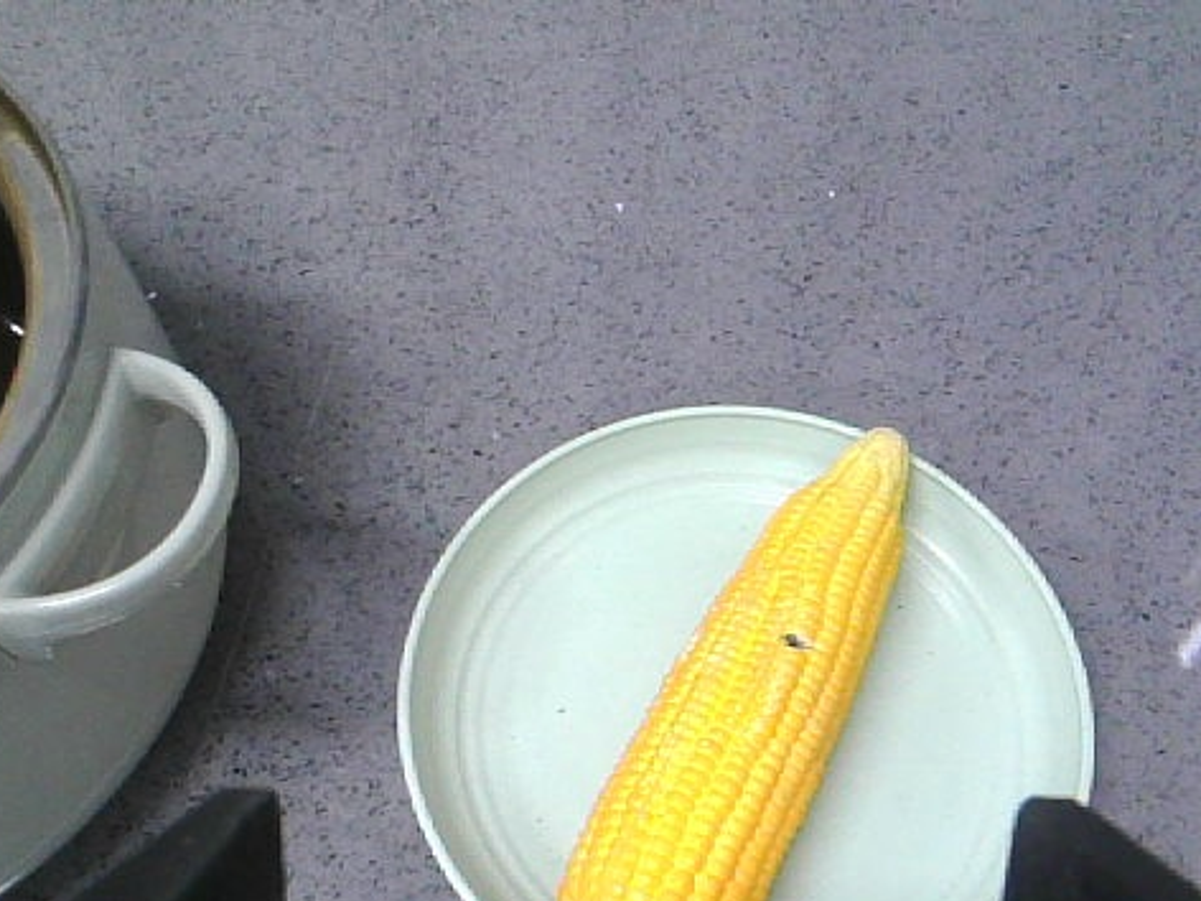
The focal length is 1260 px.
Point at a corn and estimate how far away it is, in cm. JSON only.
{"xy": [708, 795], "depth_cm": 31.8}
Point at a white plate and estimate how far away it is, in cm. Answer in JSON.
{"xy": [571, 586], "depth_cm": 39.3}
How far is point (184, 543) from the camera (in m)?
0.27
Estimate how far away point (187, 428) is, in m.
0.31
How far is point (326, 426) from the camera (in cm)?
43.4
